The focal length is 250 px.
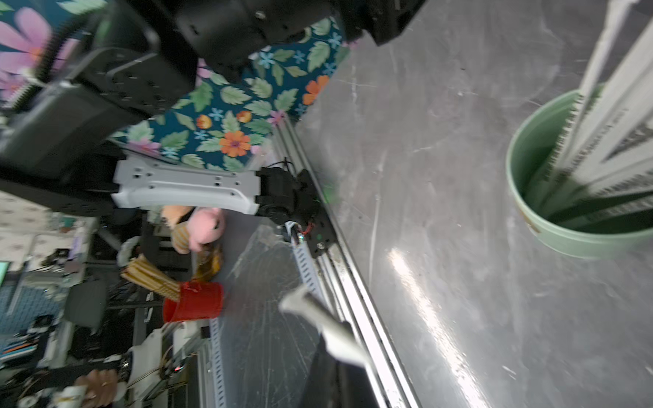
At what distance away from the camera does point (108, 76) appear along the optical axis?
18.1 cm

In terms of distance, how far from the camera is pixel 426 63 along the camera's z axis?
446 mm

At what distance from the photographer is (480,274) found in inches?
12.90

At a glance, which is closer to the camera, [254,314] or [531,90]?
[531,90]

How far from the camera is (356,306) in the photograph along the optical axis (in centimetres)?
43.5

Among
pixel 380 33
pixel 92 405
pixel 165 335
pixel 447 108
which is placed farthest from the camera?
pixel 165 335

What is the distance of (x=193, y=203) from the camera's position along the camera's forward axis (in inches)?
15.67

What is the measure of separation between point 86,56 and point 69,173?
0.216 m

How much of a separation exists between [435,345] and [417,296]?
6.2cm

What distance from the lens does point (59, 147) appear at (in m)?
0.239

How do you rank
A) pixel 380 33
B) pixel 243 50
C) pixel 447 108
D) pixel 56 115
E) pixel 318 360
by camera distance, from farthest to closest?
pixel 447 108, pixel 56 115, pixel 243 50, pixel 380 33, pixel 318 360

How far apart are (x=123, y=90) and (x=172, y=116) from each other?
500 millimetres

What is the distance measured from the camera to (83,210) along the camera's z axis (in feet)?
1.081

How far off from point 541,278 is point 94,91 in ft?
1.534

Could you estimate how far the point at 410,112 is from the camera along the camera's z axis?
0.447 metres

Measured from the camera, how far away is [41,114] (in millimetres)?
205

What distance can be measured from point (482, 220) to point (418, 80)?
26.4 cm

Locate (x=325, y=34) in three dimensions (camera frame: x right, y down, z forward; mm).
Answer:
(-1, -402, 616)

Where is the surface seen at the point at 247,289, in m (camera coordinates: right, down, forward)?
(-0.200, 0.202, 0.645)

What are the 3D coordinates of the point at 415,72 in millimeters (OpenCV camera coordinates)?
(169, -233, 459)

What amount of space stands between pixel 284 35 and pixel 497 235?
0.330 m

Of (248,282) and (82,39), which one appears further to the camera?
(248,282)

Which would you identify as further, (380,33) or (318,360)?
(380,33)
